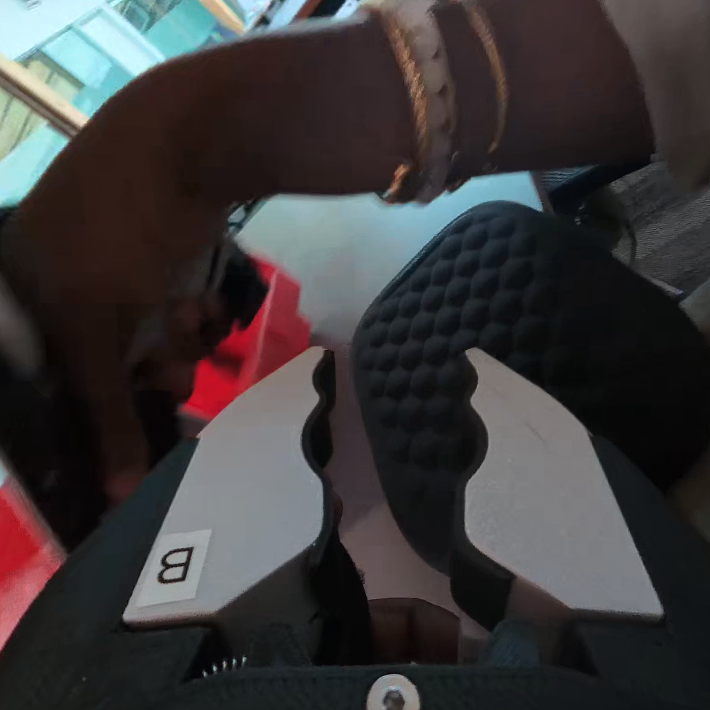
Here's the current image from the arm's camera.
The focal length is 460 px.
Of pixel (23, 554) and pixel (119, 372), the shallower in depth is pixel (119, 372).
Of pixel (462, 121) and pixel (229, 438), the shallower in depth is pixel (229, 438).
Of pixel (280, 387) and pixel (179, 111), the shallower in depth is pixel (280, 387).
Seen from the camera, pixel (551, 27) lies at a depth of 16.1 cm.
Pixel (23, 554) and pixel (119, 372) are 31.5 cm apart.
The straight-line distance between pixel (280, 387) and pixel (462, 121) is 11.2 cm.
